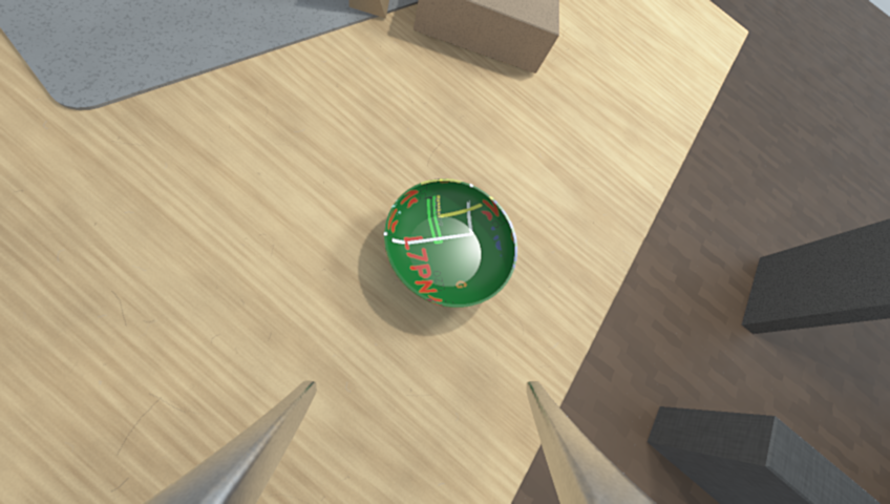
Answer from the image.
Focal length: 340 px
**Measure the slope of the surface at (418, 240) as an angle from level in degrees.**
0

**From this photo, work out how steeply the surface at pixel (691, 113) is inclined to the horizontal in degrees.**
0

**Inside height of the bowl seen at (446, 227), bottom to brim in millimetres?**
20

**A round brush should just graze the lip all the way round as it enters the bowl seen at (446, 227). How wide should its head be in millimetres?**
80

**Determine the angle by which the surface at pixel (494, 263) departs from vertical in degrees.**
49

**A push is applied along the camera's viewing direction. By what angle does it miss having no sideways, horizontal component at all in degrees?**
26

